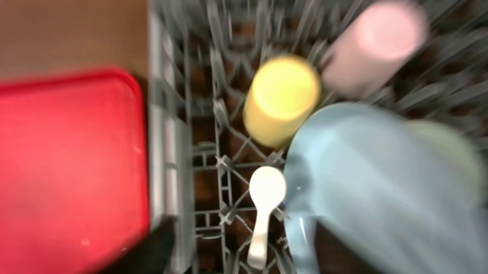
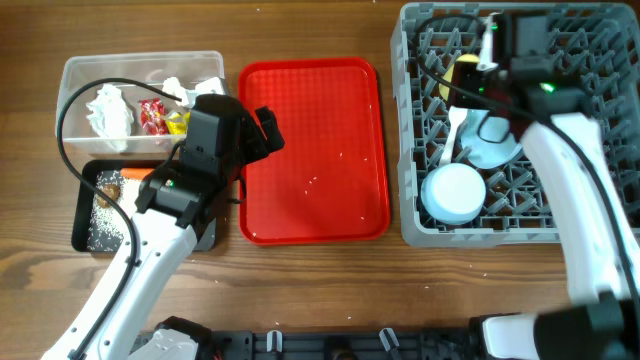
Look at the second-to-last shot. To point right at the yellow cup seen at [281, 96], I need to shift 33 millimetres to the right and 15 millimetres up.
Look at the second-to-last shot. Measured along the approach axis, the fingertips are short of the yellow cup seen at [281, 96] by 133 millimetres.
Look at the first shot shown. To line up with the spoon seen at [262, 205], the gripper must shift right.
